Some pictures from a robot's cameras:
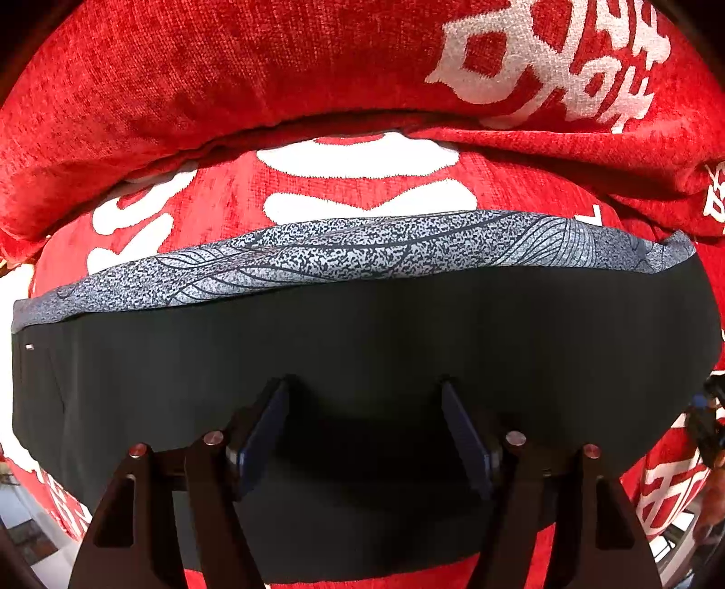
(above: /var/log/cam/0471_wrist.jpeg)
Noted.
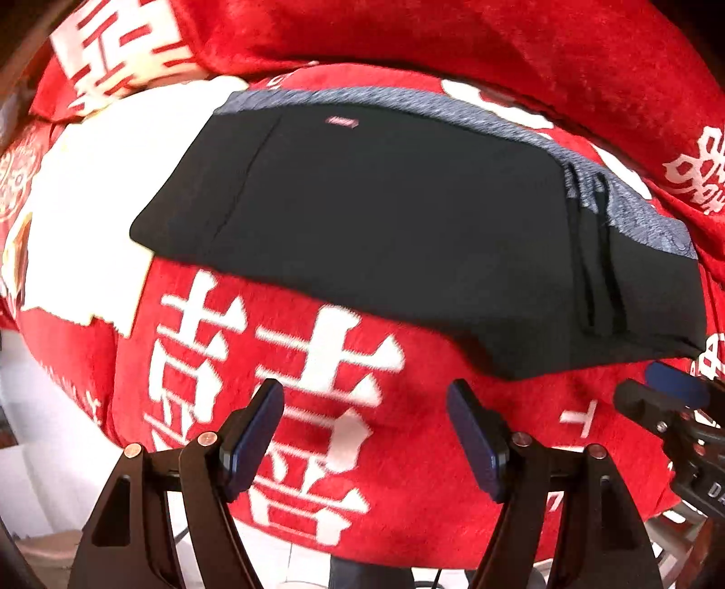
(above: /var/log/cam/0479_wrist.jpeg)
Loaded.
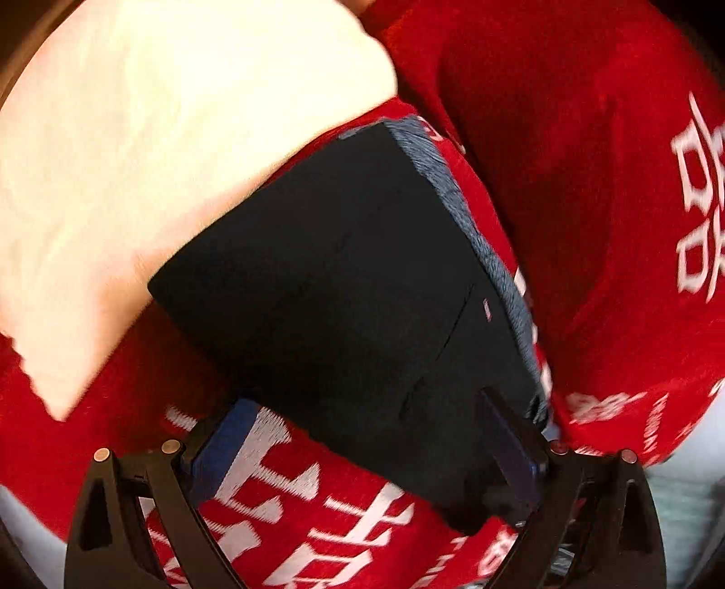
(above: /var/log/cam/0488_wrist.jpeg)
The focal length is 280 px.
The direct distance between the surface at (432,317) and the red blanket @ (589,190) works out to 20.4 cm.
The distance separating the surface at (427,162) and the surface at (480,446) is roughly 22.5 cm.
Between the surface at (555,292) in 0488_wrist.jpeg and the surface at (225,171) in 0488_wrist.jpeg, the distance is 36.3 cm.
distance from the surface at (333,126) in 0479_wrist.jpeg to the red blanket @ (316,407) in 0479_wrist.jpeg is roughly 21.2 cm
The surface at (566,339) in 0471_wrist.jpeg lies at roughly 13.0 cm from the camera.
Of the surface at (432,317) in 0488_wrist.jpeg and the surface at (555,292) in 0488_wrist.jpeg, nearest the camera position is the surface at (432,317) in 0488_wrist.jpeg.
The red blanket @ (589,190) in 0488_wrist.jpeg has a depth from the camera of 18.2 cm.
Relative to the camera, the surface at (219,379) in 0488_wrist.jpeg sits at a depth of 11.2 cm.
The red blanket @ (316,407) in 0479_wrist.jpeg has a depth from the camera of 18.0 cm.
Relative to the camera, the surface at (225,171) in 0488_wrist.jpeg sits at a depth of 10.8 cm.
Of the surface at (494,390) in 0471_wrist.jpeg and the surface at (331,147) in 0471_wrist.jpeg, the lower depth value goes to the surface at (494,390) in 0471_wrist.jpeg.
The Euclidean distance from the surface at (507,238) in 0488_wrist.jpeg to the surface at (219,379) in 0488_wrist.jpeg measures 30.5 cm.
